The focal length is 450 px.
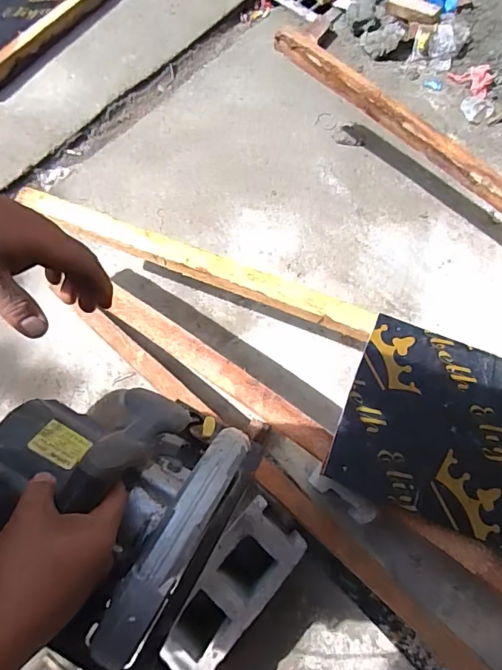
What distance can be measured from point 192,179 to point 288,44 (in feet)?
1.30

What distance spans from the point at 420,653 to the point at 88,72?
1616mm

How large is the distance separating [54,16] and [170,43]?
369 millimetres

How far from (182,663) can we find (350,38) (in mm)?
1555

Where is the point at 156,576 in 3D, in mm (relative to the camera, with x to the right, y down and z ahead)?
(-76, 195, 371)

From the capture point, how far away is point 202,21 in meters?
1.36

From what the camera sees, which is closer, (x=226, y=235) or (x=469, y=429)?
(x=469, y=429)

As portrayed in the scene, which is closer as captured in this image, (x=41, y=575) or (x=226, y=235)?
(x=41, y=575)

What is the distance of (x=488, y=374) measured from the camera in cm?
74.8

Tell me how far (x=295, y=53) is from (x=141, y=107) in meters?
0.53

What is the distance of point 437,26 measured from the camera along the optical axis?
1.25 metres

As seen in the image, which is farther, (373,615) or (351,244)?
(351,244)

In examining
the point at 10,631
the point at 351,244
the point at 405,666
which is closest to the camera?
the point at 10,631

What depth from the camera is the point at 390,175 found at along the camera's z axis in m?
1.17

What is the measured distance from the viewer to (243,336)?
3.510 feet

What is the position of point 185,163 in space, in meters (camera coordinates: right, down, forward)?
(-0.172, -0.458, 1.219)

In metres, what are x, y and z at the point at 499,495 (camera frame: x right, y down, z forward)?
(0.391, 0.252, 0.686)

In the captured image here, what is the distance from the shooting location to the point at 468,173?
87.5 centimetres

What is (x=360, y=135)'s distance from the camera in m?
1.21

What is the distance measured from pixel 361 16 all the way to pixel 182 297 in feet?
3.31

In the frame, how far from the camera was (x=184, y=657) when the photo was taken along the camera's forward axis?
718 millimetres

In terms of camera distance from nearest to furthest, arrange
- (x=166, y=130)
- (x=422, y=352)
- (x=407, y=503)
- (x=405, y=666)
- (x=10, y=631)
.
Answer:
(x=10, y=631) → (x=407, y=503) → (x=422, y=352) → (x=405, y=666) → (x=166, y=130)

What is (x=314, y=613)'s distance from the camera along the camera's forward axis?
2.964 ft
